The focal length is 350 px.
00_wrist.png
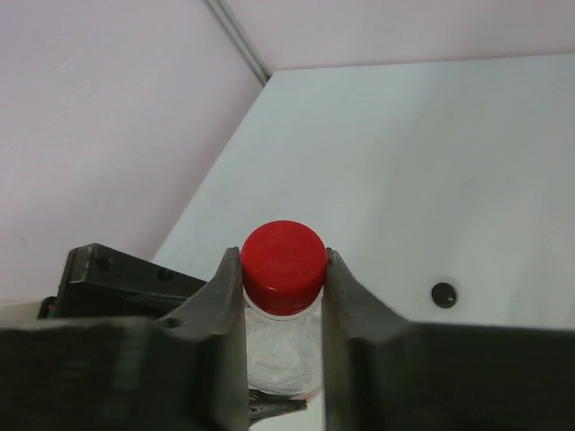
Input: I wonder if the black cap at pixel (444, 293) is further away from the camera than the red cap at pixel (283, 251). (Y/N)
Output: Y
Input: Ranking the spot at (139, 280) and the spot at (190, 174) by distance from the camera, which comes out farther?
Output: the spot at (190, 174)
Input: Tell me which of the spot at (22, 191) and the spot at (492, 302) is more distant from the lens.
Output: the spot at (22, 191)
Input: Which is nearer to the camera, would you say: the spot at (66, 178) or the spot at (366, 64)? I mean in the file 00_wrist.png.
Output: the spot at (66, 178)
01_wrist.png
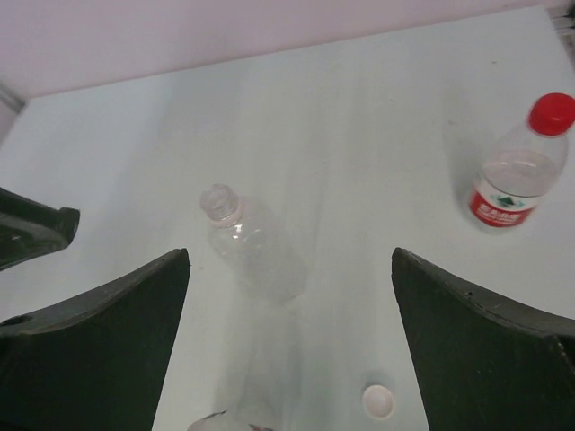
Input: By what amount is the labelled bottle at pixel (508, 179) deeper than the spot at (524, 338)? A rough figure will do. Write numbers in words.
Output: twenty-six centimetres
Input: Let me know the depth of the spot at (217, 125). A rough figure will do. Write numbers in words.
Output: sixty-two centimetres
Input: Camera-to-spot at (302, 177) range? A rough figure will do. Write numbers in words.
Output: fifty-two centimetres
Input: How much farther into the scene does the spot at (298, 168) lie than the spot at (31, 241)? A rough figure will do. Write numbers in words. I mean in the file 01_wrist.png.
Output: twenty-eight centimetres
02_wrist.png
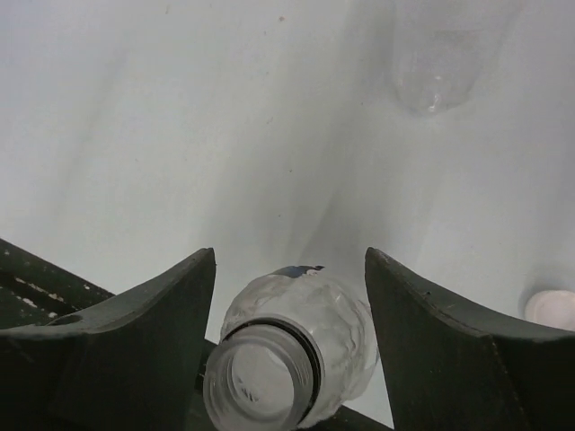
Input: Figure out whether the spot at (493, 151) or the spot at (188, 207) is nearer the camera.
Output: the spot at (493, 151)
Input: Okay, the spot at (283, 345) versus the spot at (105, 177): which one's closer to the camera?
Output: the spot at (283, 345)
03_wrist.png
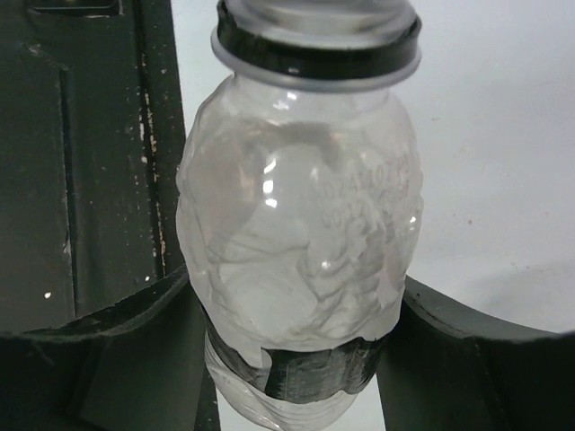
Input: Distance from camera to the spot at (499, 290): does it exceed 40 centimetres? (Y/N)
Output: N
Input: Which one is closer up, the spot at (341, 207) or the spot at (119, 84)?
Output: the spot at (341, 207)
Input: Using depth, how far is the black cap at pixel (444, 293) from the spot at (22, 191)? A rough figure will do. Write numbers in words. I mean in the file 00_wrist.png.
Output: sixty-eight centimetres
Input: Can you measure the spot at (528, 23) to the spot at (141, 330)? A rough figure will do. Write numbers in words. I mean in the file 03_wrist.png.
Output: forty-nine centimetres
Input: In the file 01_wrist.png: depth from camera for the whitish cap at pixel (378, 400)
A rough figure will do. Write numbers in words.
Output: thirty-five centimetres
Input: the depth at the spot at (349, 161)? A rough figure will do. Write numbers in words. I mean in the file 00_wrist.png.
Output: sixty-two centimetres
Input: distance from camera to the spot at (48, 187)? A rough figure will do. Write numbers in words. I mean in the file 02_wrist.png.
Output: thirty centimetres
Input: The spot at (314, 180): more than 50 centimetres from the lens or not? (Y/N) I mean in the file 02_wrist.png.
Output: N
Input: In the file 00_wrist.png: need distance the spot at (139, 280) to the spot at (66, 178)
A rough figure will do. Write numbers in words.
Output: fifty-seven centimetres
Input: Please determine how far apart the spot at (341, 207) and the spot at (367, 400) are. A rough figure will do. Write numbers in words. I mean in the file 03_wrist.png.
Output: twenty-seven centimetres
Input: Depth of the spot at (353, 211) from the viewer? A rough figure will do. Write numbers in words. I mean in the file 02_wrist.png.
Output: twenty-four centimetres
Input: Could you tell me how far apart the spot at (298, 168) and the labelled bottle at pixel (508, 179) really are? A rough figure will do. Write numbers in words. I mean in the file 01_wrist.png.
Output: twenty-eight centimetres
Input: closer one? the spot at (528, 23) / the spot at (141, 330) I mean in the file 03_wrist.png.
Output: the spot at (141, 330)
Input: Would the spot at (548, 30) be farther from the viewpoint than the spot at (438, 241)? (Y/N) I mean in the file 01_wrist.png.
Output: Y
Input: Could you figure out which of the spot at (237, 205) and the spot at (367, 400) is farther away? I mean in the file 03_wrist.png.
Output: the spot at (367, 400)
